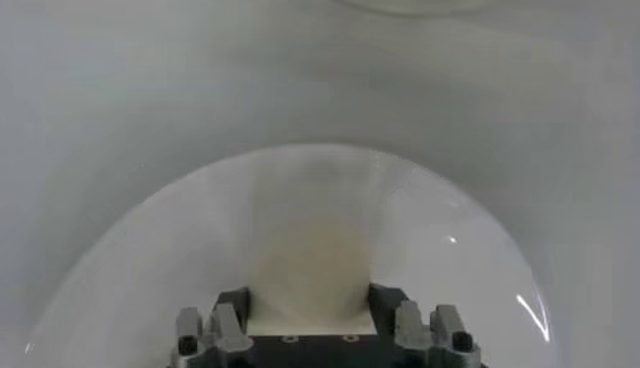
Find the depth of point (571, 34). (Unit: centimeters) roughly 30.3 centimeters
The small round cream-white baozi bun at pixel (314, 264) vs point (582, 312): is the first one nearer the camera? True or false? true
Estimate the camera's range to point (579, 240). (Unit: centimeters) roughly 30.3 centimeters
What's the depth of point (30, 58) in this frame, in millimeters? roughly 212 millimeters
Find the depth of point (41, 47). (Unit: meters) roughly 0.214 meters
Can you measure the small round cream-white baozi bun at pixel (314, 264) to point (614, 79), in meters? roughly 0.257 meters
